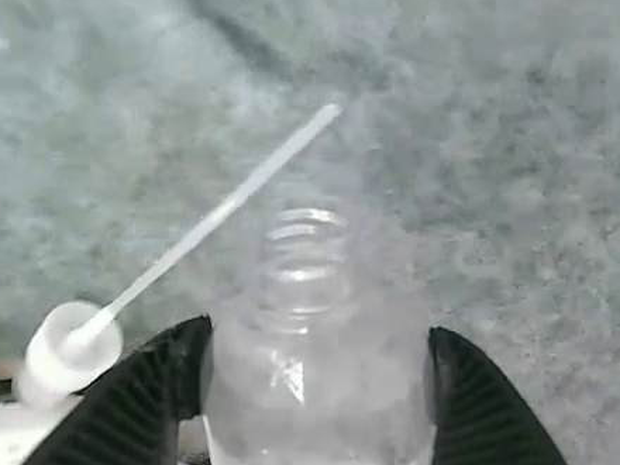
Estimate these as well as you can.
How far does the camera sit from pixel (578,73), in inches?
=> 5.4 in
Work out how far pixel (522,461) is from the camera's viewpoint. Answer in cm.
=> 9.3 cm
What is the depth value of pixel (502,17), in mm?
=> 132 mm
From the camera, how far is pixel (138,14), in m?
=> 0.140 m
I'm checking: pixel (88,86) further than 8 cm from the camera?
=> yes
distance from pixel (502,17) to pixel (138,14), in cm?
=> 7.8 cm
